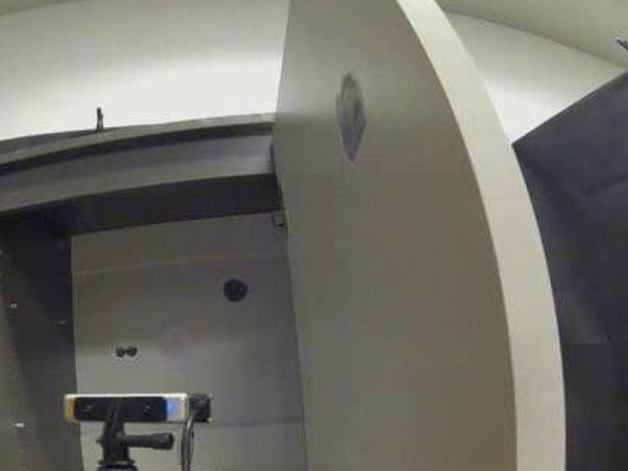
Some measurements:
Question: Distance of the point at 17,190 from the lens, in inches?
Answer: 18.6 in

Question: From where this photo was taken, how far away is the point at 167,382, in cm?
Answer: 64.8 cm

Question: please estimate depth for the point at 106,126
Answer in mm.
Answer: 1079 mm

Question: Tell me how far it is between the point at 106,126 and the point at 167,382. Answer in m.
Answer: 0.755 m

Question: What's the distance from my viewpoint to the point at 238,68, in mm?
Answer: 1304 mm

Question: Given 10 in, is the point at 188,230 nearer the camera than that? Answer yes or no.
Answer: no

